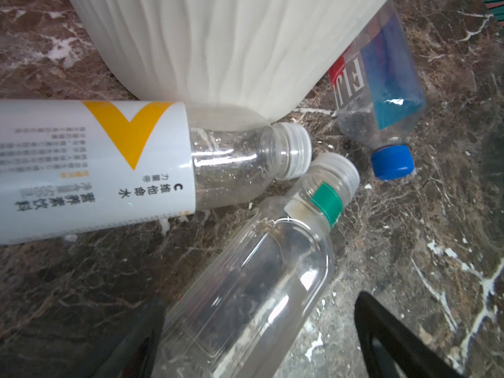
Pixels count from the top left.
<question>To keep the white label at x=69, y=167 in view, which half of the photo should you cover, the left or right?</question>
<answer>Right</answer>
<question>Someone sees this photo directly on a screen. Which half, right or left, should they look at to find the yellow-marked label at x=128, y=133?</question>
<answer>Left</answer>
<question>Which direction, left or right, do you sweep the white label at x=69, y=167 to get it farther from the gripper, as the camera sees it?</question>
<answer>Left</answer>
